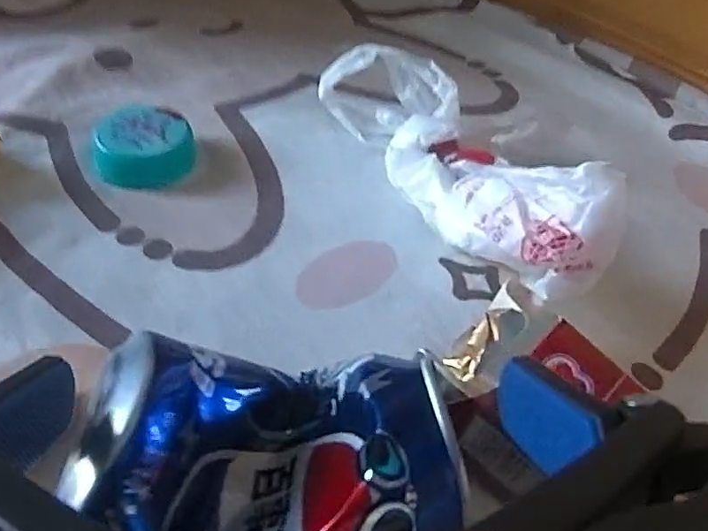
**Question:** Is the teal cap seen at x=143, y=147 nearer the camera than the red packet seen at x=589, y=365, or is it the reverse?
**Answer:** the red packet

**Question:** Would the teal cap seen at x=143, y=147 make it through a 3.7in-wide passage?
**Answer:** yep

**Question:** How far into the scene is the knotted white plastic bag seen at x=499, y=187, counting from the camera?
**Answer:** approximately 22.5cm

